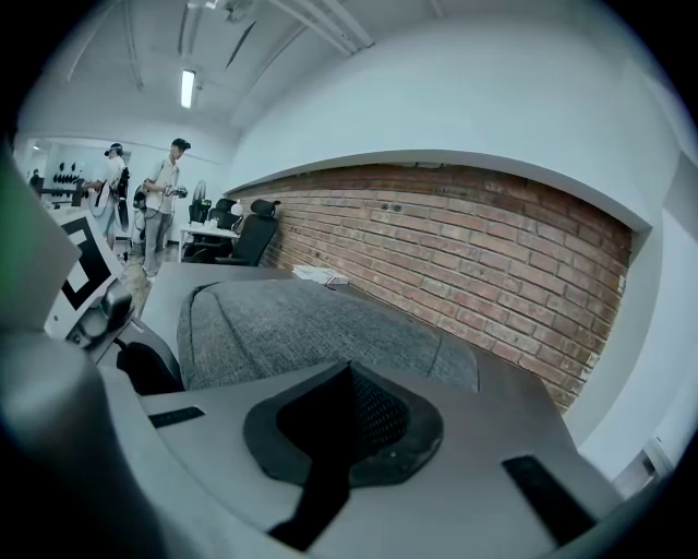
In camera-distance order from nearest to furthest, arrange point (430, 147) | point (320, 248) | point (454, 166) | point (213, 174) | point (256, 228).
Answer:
1. point (430, 147)
2. point (454, 166)
3. point (320, 248)
4. point (256, 228)
5. point (213, 174)

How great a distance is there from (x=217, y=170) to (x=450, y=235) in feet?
14.449

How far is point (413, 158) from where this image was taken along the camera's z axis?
1.952 ft

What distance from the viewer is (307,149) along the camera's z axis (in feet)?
3.167

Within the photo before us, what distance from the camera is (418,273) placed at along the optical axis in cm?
66.9

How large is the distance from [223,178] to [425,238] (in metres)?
4.270

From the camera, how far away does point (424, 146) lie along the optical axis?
50.4 cm

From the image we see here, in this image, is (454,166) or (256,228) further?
(256,228)

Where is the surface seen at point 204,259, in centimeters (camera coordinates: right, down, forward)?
(-139.2, -20.6, 126.5)

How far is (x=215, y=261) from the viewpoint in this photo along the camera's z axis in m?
0.870

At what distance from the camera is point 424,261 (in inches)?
25.75

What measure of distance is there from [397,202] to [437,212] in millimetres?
199

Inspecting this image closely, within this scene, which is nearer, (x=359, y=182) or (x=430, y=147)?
(x=430, y=147)

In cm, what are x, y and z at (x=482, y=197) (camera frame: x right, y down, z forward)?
(51.4, -32.8, 50.3)

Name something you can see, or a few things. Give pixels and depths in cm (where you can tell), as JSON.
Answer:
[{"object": "brick wall", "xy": [491, 263], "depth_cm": 49.7}, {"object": "bag", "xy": [317, 329]}, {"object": "office chair", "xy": [253, 230], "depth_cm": 128.8}]

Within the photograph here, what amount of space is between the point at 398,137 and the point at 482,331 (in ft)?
2.826

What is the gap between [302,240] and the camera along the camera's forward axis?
1161 mm

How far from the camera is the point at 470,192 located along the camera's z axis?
530 millimetres
